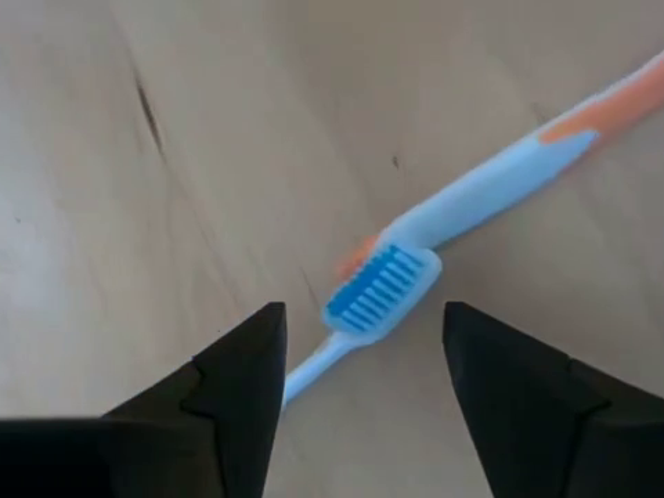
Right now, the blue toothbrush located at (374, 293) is 0.7 centimeters from the gripper tips.
